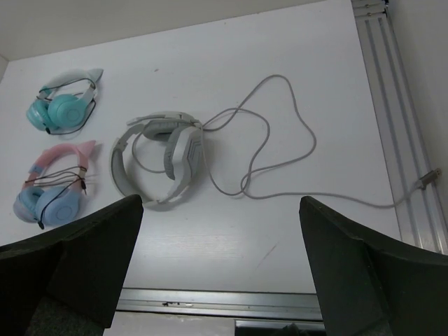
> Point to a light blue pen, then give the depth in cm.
I don't see the light blue pen anywhere in the frame.
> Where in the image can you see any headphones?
[184, 155]
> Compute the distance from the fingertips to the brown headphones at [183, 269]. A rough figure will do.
This photo doesn't show any brown headphones.
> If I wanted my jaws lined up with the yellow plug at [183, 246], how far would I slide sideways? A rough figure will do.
No yellow plug in view, so I can't say.
